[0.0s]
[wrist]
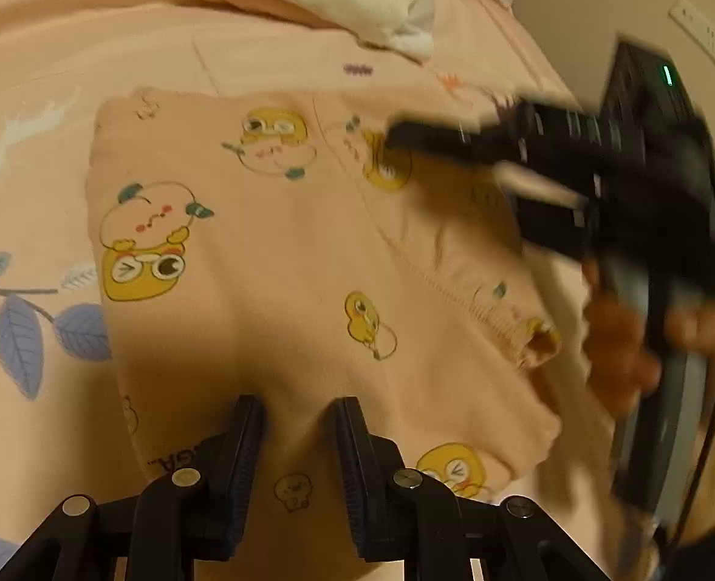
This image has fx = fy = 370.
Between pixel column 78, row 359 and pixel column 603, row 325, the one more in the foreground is pixel column 78, row 359.
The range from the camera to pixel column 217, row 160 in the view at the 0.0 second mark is 0.148 m.
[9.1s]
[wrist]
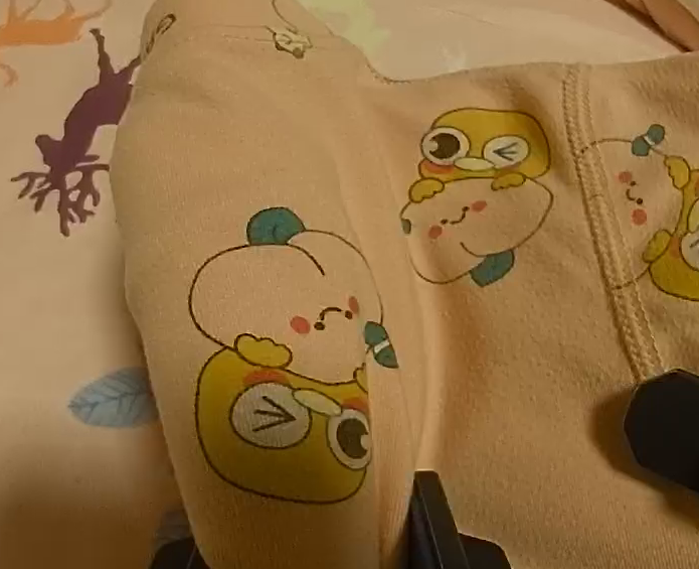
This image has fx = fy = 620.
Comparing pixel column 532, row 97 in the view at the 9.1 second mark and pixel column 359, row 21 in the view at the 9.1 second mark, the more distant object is pixel column 359, row 21 in the view at the 9.1 second mark.
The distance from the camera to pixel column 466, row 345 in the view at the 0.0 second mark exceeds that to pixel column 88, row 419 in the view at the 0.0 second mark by 0.045 m.
